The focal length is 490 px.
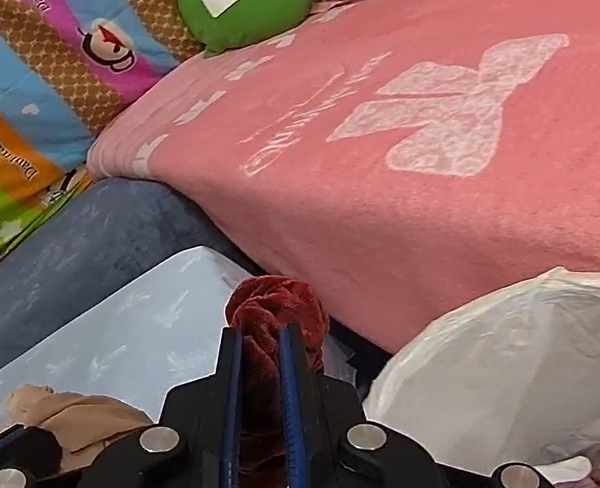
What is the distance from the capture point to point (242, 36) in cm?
117.9

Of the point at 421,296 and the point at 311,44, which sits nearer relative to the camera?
the point at 421,296

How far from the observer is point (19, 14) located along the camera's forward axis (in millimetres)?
880

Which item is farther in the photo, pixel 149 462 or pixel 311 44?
pixel 311 44

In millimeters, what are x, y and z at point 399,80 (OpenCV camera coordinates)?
(126, -201, 583)

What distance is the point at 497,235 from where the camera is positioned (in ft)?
1.118

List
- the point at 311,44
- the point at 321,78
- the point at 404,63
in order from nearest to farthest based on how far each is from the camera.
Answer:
the point at 404,63, the point at 321,78, the point at 311,44

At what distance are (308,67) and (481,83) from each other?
39.1 cm

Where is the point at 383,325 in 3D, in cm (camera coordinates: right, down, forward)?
(9.3, 9.1, 54.0)

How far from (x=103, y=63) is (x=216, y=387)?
46.68 inches

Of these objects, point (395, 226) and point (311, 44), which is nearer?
point (395, 226)

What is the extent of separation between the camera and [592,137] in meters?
0.340

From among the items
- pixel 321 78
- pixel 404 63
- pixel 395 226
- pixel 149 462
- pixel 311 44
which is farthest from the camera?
pixel 311 44

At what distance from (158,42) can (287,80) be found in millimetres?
574

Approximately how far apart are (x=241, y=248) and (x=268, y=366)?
0.670m

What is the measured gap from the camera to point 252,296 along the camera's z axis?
0.459ft

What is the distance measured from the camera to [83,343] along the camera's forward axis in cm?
54.0

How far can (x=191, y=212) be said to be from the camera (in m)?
0.869

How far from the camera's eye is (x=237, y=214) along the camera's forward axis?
67.1 cm

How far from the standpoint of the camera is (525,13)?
564 mm

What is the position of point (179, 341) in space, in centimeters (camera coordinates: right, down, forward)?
(-11.6, 9.5, 46.4)

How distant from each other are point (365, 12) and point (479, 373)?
0.834 meters

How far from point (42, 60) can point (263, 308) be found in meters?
1.107
